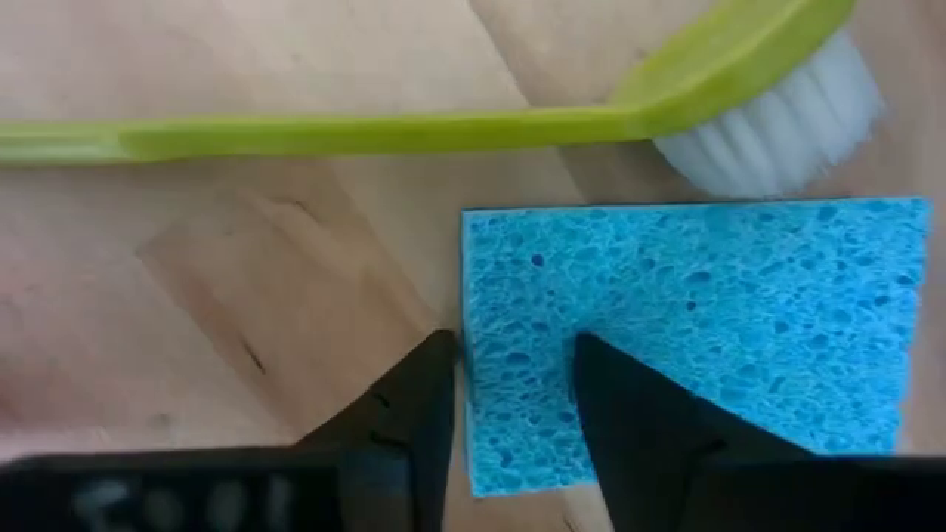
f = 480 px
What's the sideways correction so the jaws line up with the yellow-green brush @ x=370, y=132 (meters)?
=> left 0.029 meters
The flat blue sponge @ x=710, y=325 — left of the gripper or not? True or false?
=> false
